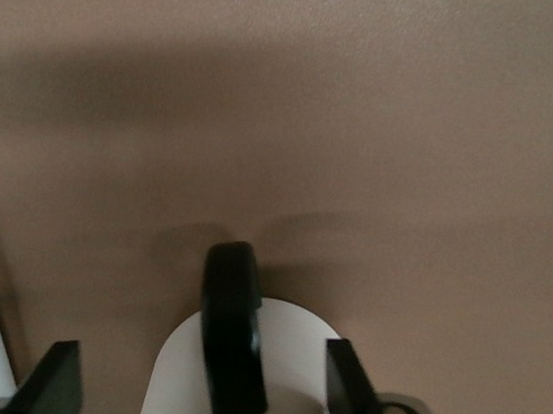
Is the mug at [297, 380] farther from the camera than point [513, 184], or is it the other way around? Reply in plain English.
Ranking the mug at [297, 380] and point [513, 184] by depth, the farther comes out as point [513, 184].
Between point [83, 341] and point [464, 9], which is nearer the lens? Reply in plain English.
Point [464, 9] and point [83, 341] differ in depth, and the closer of them is point [464, 9].
Not the pixel distance, the real one: how far is the mug at [297, 380] from point [212, 46]? Reply in plain English.
The distance of the mug at [297, 380] from point [212, 46] is about 116 mm.
please estimate depth for point [212, 46]
Reply in plain English.
Along the camera's viewing axis, point [212, 46] is 177 mm out.
What is the depth value of point [334, 136]? Reply in plain English.
Along the camera's viewing axis, point [334, 136] is 191 mm out.
What distance separates point [245, 107] from the camera? Reply in plain English.
From where the picture was taken, point [245, 107] is about 185 mm away.
Report the point-to-point distance between point [513, 184] and point [464, 9]. Reply in plain English.
The 3D distance between point [513, 184] and point [464, 9] comes to 70 mm.
what is distance of point [105, 199] to the camera
Reply in plain English.
Relative to the camera, point [105, 199] sits at a depth of 193 mm.
